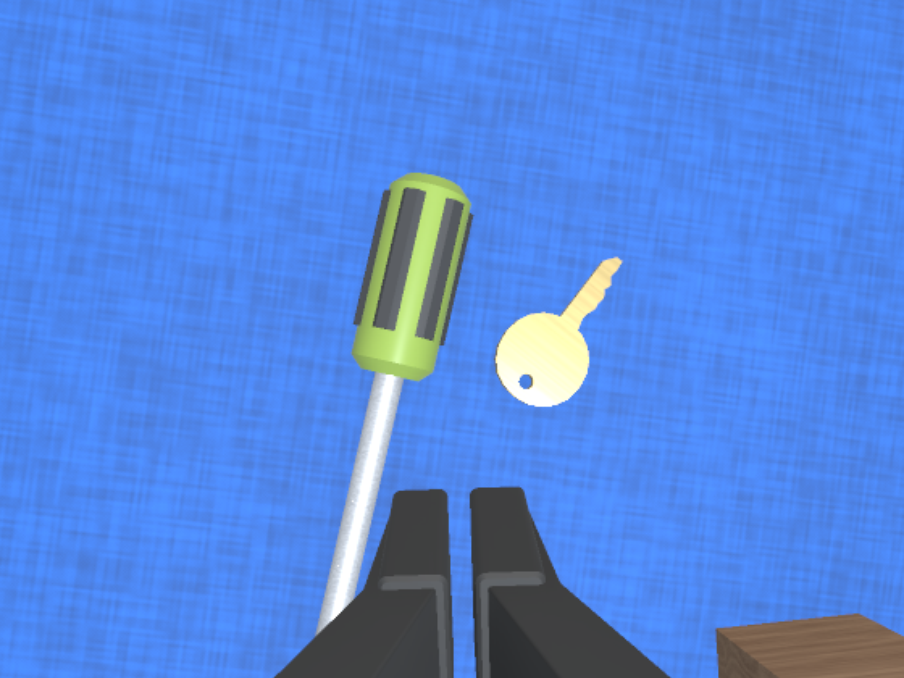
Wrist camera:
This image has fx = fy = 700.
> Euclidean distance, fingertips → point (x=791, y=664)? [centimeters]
My estimate: 10 centimeters.
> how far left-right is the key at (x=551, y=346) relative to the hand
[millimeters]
25 millimeters right, roughly.
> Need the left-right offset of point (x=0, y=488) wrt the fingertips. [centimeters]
Around 11 centimeters left.
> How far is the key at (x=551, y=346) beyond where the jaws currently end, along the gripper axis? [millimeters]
Close to 82 millimeters.
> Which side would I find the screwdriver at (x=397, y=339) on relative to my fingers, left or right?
From what I can see, left.
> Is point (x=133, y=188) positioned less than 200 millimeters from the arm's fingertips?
yep
